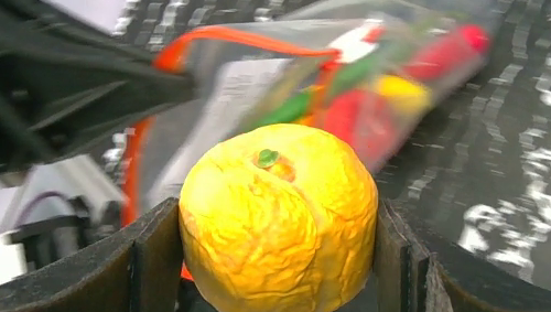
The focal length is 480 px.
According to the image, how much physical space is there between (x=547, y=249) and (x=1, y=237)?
0.482 metres

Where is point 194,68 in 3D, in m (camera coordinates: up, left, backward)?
(0.044, 0.040, -0.245)

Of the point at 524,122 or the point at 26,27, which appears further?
the point at 524,122

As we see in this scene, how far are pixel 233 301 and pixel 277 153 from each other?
41 mm

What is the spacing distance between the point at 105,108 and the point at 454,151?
280 mm

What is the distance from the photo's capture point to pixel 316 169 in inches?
5.05

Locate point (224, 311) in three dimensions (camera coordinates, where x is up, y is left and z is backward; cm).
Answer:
(-4.1, 1.3, -12.9)

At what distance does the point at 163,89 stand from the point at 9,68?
6.7 centimetres

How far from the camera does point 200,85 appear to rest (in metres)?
0.249

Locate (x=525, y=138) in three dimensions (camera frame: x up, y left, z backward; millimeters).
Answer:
(14, -197, -364)

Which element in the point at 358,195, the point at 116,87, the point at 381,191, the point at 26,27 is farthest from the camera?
the point at 381,191

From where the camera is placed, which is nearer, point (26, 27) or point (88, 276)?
point (88, 276)

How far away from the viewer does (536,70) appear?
14.46 inches

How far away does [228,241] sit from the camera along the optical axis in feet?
0.393

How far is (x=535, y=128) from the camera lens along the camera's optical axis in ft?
1.184

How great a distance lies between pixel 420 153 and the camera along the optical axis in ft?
1.350

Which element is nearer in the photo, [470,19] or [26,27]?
[26,27]

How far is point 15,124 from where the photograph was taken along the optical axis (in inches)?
8.97

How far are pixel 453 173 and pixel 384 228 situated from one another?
28.9cm

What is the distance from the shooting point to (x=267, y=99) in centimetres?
23.2

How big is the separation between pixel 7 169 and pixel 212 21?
0.402m

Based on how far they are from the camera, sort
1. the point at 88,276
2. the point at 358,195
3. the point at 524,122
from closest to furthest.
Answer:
1. the point at 88,276
2. the point at 358,195
3. the point at 524,122

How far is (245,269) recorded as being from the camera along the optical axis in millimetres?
118
